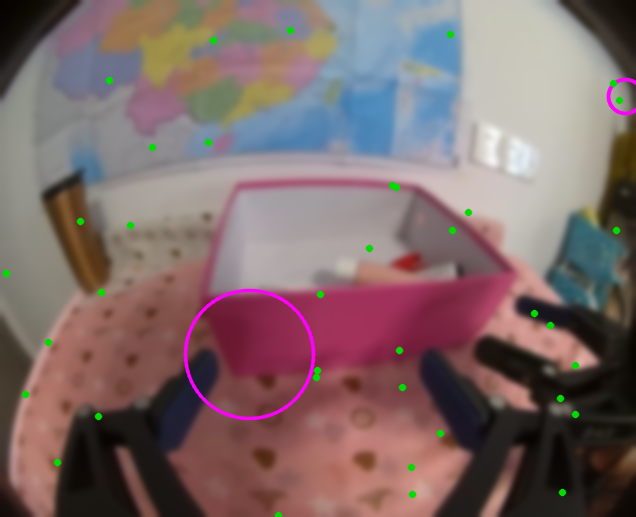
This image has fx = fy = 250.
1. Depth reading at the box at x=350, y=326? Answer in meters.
About 0.186 meters.
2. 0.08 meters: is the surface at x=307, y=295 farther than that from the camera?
Yes.
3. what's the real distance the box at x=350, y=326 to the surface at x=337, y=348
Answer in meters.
About 0.030 meters.
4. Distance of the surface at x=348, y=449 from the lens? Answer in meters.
About 0.163 meters.
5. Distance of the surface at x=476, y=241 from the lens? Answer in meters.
About 0.254 meters.
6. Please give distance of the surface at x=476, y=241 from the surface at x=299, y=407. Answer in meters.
About 0.269 meters.
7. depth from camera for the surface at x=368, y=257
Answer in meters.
About 0.377 meters.
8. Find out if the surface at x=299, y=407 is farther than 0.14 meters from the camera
Yes.
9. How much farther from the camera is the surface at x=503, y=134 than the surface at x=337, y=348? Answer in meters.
About 0.132 meters.
